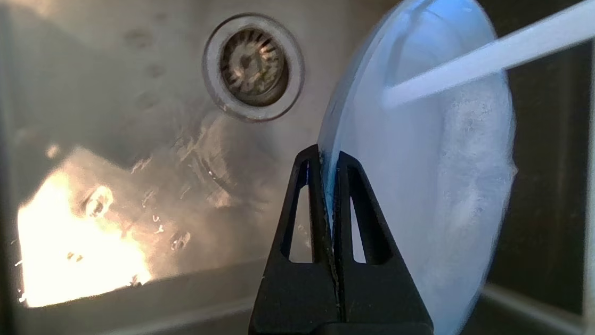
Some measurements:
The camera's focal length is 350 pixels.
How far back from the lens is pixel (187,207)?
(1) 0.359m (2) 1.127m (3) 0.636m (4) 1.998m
(1) 0.359m
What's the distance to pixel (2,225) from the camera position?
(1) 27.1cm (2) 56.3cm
(1) 27.1cm
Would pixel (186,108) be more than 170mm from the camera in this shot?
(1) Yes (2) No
(1) Yes
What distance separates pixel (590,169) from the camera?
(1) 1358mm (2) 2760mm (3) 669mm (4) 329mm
(4) 329mm
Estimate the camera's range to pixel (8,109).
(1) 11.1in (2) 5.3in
(1) 11.1in
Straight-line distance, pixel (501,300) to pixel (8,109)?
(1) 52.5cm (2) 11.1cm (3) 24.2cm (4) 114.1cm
(1) 52.5cm
